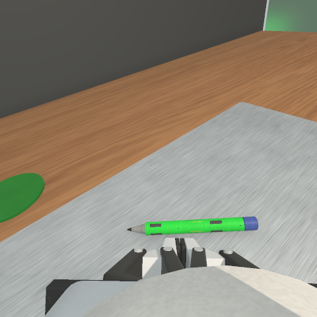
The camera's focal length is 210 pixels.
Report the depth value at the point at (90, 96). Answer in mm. 656 mm
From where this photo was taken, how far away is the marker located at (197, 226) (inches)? 9.2 in
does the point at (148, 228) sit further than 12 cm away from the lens yes
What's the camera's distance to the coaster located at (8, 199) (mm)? 334 mm
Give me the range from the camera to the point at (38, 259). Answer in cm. 24.8 cm
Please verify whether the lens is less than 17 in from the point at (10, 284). yes
